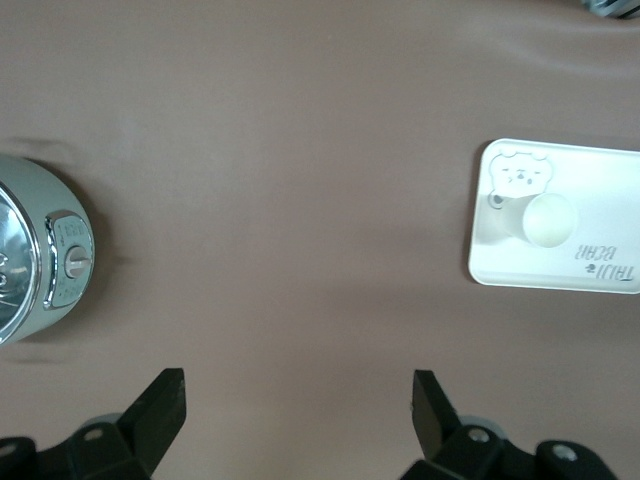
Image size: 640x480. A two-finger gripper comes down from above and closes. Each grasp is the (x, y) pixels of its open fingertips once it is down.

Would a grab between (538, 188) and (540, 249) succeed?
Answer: Yes

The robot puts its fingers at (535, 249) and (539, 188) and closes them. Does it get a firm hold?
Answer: Yes

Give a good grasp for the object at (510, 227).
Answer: [[534, 250], [542, 188]]

